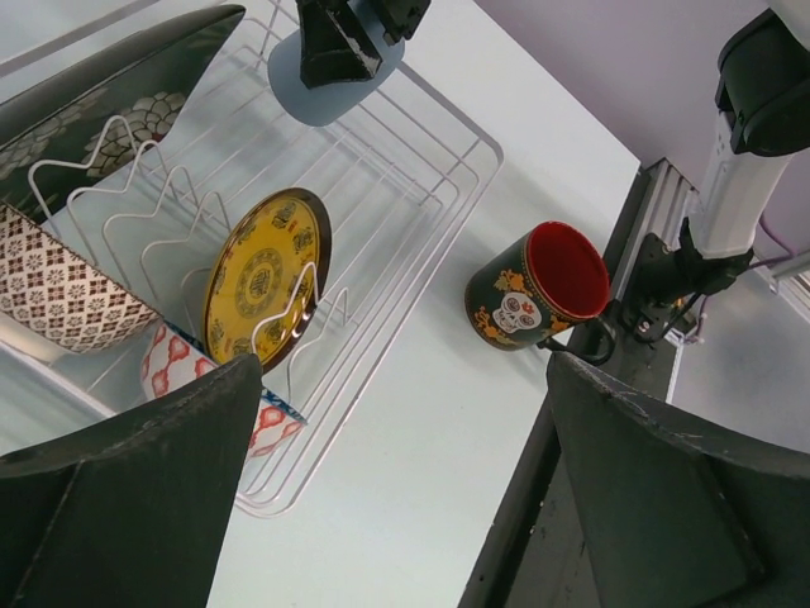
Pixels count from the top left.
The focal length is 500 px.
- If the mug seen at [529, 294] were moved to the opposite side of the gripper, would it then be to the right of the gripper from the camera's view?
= no
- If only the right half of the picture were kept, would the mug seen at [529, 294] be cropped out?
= no
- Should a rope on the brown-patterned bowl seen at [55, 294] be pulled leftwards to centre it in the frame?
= no
